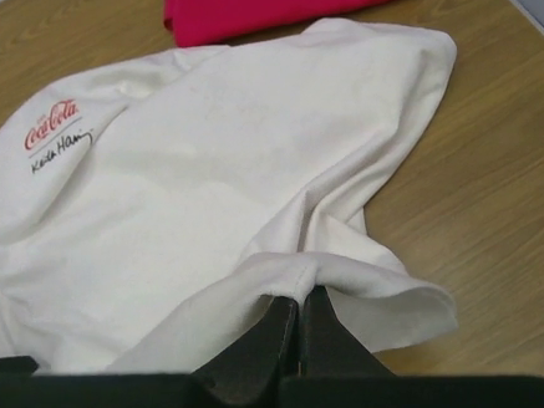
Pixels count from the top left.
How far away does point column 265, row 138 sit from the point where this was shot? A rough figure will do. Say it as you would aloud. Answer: four hundred twelve millimetres
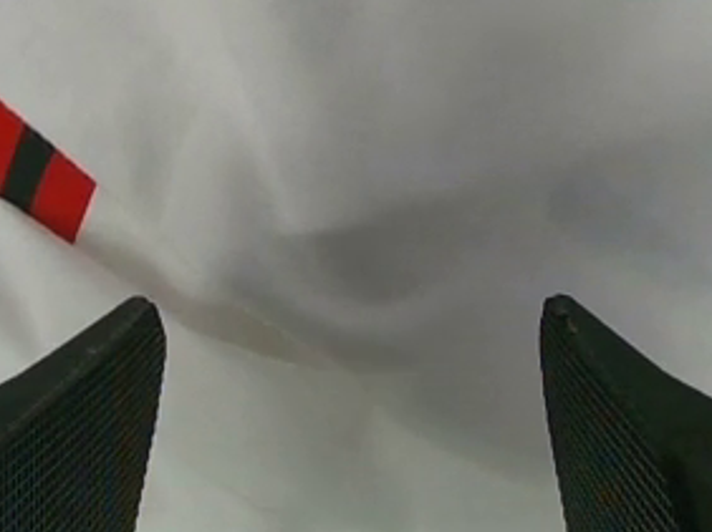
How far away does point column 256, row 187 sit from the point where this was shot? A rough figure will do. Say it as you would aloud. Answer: one hundred seventy-nine millimetres
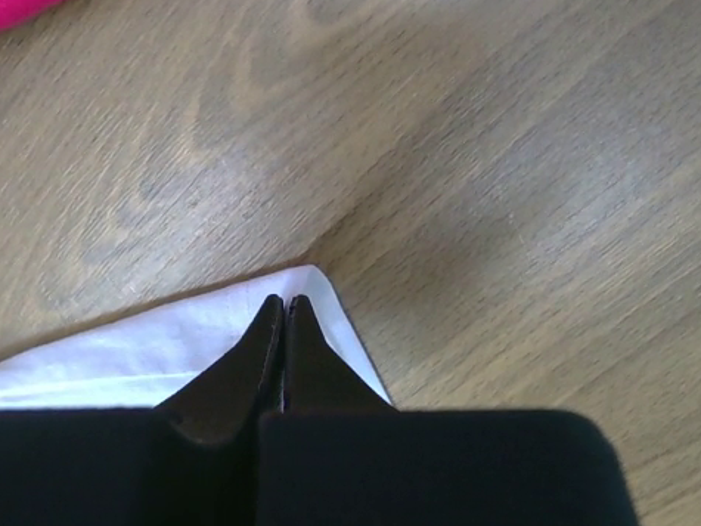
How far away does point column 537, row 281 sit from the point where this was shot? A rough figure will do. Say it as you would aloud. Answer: one hundred fifty-nine millimetres
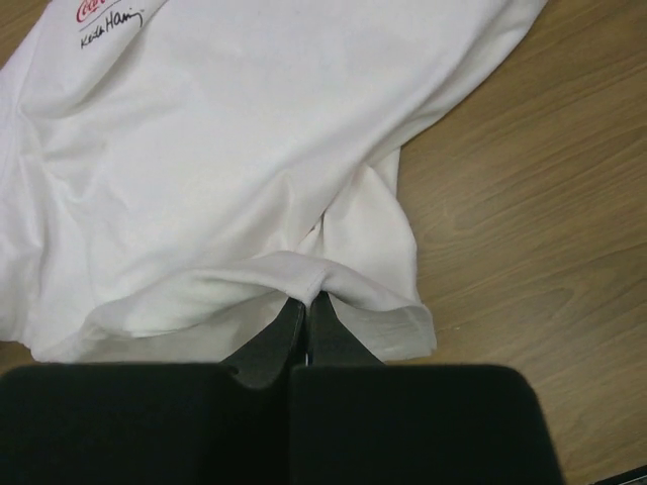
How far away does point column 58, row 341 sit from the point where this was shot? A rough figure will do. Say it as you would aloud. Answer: three hundred thirty-one millimetres
